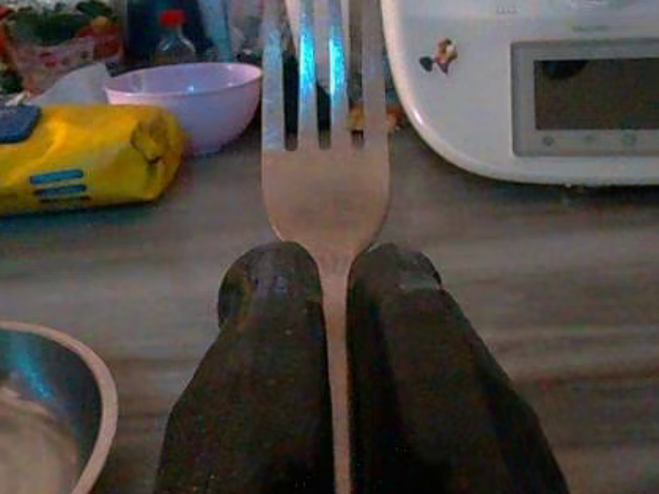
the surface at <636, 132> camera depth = 39.0 centimeters.
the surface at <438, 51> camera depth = 42.3 centimeters.
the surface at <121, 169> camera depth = 39.3 centimeters.
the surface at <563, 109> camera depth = 39.9 centimeters.
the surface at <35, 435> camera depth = 21.3 centimeters.
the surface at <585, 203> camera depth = 39.9 centimeters.
